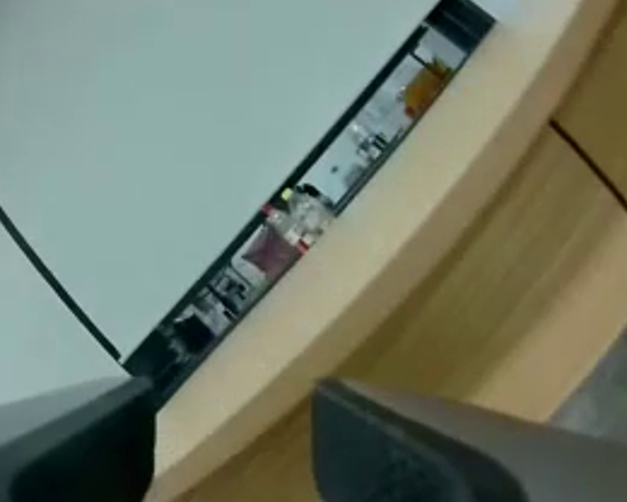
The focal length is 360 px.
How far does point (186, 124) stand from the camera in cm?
108.9

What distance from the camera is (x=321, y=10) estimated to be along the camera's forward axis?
3.381 ft

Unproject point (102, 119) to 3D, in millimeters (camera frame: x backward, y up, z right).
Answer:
(-1095, 464, -740)

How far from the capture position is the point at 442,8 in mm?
1126

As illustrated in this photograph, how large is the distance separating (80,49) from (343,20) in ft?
3.23

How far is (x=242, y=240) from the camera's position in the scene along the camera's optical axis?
1151 mm

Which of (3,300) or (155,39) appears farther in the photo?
(3,300)

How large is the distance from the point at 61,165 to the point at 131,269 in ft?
1.62

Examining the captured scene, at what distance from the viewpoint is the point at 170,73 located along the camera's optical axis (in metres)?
1.07

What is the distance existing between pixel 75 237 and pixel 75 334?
382 mm

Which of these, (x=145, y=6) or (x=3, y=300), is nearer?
(x=145, y=6)

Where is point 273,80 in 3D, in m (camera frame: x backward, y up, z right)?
(-1.064, 0.531, -0.110)

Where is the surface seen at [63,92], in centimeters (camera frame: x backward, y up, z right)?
(-108.7, 59.5, -93.2)

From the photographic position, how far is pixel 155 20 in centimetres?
104.5

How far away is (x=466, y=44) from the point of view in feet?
4.07

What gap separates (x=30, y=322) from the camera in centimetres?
121.1

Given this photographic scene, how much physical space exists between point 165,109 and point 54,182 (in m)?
0.54

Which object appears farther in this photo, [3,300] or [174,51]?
[3,300]

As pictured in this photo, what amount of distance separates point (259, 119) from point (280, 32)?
0.30m

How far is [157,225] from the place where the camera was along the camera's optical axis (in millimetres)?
1135

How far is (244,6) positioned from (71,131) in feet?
2.59
